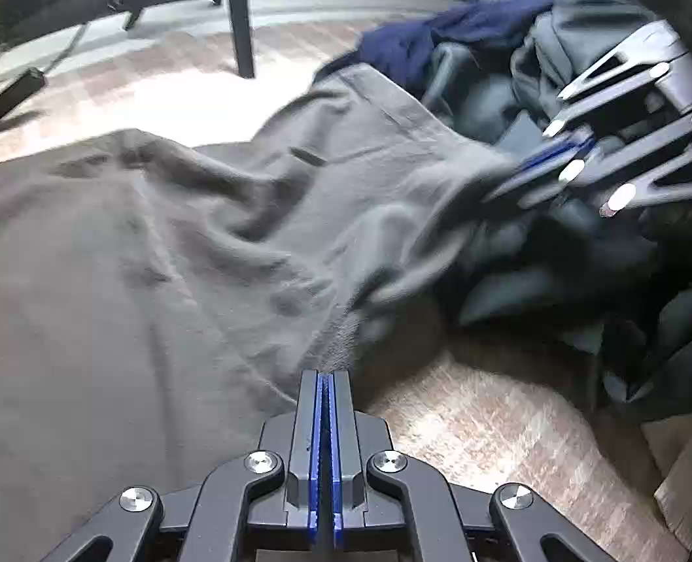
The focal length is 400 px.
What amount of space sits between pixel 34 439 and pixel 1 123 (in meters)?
0.260

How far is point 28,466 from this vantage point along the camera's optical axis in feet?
0.334

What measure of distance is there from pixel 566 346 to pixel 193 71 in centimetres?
33.3

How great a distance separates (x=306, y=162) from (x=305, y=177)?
1.1 centimetres

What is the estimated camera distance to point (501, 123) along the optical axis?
0.212 meters

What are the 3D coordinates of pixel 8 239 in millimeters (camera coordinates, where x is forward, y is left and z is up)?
(145, 164, 19)

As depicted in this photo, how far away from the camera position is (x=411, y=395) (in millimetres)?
156

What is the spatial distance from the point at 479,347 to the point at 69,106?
322 millimetres

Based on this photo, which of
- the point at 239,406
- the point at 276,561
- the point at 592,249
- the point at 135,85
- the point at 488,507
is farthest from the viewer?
the point at 135,85

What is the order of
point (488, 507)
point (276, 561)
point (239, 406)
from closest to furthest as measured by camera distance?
1. point (488, 507)
2. point (276, 561)
3. point (239, 406)

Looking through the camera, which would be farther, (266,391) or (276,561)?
(266,391)

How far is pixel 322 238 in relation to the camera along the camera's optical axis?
18.4 cm

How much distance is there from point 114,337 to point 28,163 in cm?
14.4

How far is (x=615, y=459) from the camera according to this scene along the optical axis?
0.508 ft

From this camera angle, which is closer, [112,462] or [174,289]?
[112,462]

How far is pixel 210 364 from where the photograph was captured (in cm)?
14.4

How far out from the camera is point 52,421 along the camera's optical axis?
0.113 meters

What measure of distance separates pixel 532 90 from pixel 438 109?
63mm

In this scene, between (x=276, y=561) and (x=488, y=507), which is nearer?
(x=488, y=507)

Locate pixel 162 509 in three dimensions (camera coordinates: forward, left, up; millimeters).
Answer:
(60, 33, -43)

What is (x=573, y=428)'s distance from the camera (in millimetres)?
162

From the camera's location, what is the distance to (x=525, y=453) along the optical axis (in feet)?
0.489

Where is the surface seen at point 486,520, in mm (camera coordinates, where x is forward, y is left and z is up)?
(62, -26, -44)
